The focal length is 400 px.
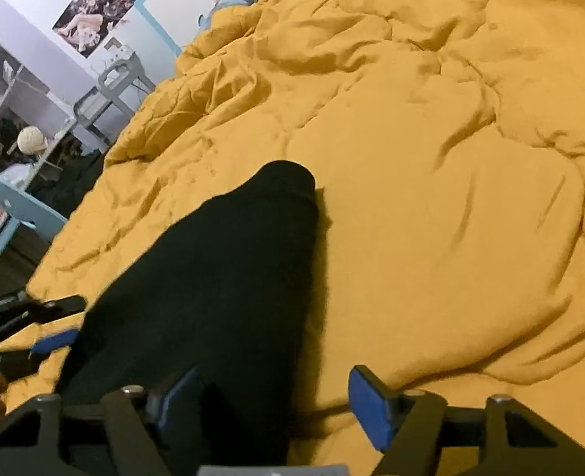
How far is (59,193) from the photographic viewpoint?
1165 mm

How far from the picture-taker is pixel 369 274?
21.1 cm

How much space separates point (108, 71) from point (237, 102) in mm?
1313

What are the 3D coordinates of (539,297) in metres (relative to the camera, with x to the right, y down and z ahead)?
(0.106, 0.022, 0.145)

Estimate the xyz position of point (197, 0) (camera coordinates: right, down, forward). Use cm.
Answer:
(-40.7, -107.9, 151.4)

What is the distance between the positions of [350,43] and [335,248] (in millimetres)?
277

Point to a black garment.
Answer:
[221, 304]

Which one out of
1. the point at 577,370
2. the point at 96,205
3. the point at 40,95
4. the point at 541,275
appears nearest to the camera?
the point at 577,370

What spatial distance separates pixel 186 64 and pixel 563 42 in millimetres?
917

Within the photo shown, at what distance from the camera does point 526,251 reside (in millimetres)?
160

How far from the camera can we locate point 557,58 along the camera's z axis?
0.676 feet

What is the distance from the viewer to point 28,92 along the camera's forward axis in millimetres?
1684

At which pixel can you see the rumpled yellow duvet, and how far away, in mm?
(465,197), 201 mm

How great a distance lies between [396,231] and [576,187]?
0.341 ft

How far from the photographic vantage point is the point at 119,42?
1.704 m

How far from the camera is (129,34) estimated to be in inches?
65.99

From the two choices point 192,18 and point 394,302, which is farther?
point 192,18

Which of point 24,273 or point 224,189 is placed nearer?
point 224,189

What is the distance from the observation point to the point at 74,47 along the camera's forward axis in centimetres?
170.8
